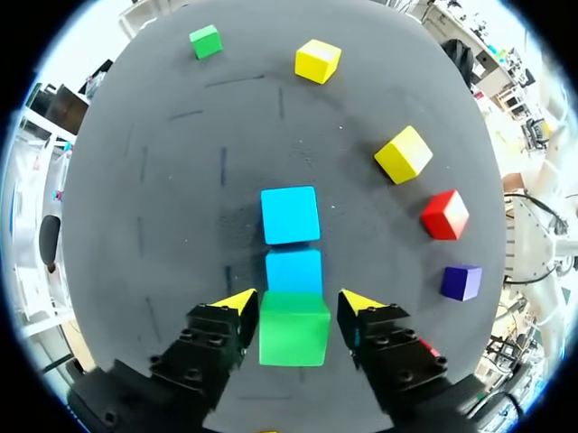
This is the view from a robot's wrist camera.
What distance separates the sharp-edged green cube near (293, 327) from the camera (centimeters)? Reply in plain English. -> The sharp-edged green cube near (293, 327) is at a depth of 7 centimeters.
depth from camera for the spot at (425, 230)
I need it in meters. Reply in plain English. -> Along the camera's viewing axis, the spot at (425, 230) is 0.14 meters out.
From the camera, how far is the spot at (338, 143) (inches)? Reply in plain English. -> Relative to the camera, the spot at (338, 143) sits at a depth of 5 inches.
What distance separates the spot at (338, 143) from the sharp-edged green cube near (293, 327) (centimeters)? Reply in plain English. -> Measured point to point, the spot at (338, 143) and the sharp-edged green cube near (293, 327) are 13 centimeters apart.
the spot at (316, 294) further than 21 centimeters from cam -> Nope
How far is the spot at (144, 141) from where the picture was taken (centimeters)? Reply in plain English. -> In this image, the depth of the spot at (144, 141) is roughly 13 centimeters.
